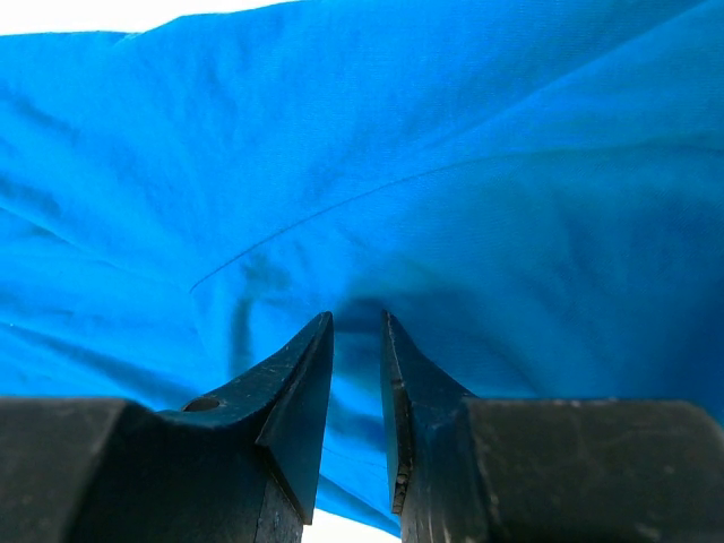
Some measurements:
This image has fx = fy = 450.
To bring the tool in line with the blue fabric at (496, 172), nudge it right.
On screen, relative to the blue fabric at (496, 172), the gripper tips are lower.
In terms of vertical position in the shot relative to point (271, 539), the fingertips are further up.
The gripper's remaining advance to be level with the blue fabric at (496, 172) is 1.6 cm.
